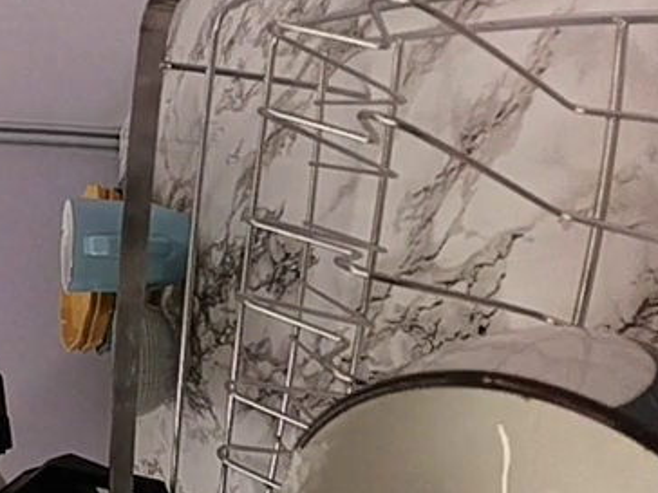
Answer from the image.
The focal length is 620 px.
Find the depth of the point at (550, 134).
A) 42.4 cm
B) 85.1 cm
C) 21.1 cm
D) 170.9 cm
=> C)
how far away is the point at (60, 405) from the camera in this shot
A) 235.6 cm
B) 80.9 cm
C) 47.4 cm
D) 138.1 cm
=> B)
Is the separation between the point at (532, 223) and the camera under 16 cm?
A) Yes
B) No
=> B)
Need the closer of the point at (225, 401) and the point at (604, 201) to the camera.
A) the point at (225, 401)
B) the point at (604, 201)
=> B)
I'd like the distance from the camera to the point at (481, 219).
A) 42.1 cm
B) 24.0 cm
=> B)
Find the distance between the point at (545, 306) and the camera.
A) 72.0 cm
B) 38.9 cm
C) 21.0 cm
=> C)
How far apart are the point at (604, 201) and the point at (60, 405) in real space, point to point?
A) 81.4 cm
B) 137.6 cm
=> A)
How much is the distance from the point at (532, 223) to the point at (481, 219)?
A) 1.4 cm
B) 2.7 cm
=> B)
